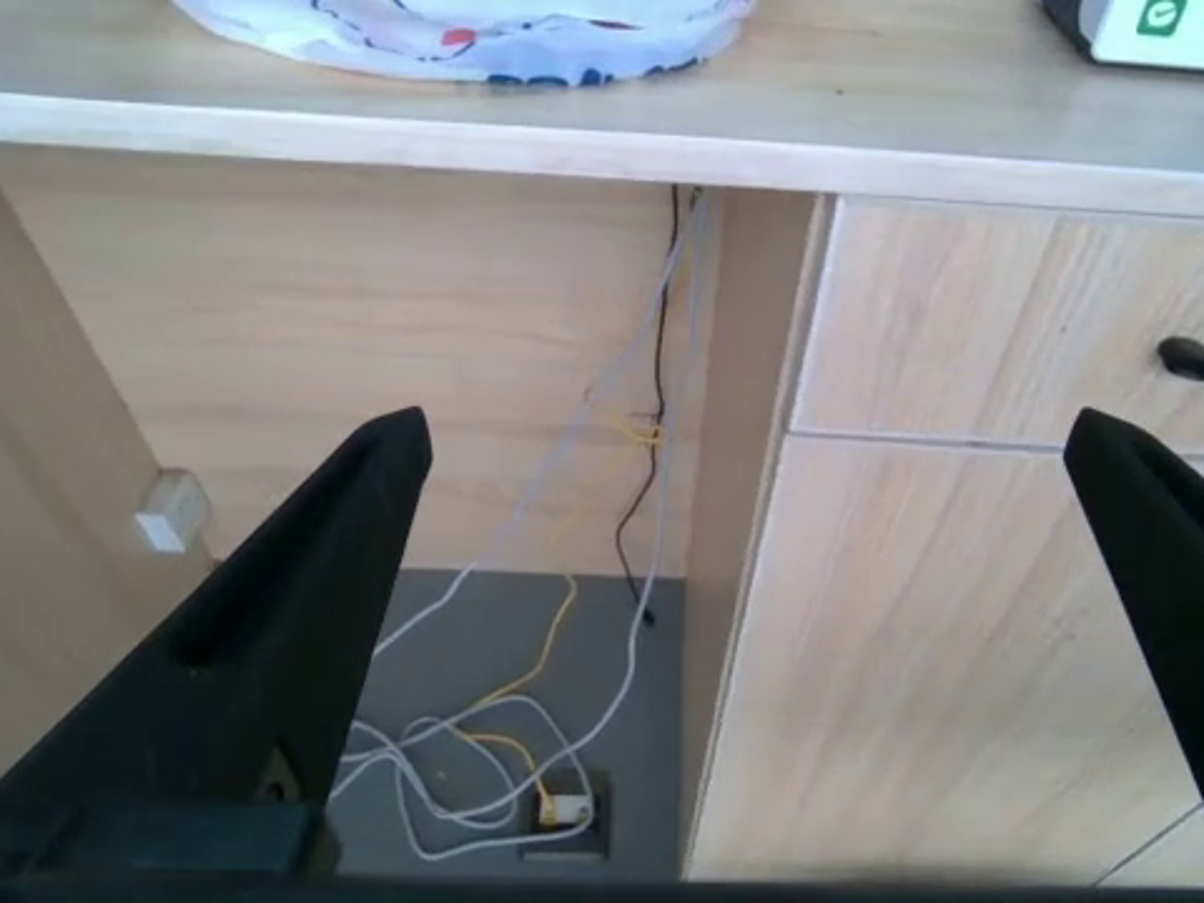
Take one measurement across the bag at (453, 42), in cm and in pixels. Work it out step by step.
Actual span ≈ 20.0 cm
Edges: (239, 42), (731, 42)
Span in the image = 731 − 239 = 492 px
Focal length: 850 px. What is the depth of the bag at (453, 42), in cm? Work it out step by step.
Distance from the camera = focal length × actual span ÷ span in the image = 850 × 20.0 ÷ 492 = 34.6 cm
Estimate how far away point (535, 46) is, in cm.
33.0
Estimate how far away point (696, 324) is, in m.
0.975
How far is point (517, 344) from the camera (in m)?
1.031
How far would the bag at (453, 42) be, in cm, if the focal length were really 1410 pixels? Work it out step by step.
Distance from the camera = focal length × actual span ÷ span in the image = 1410 × 20.0 ÷ 492 = 57.3 cm
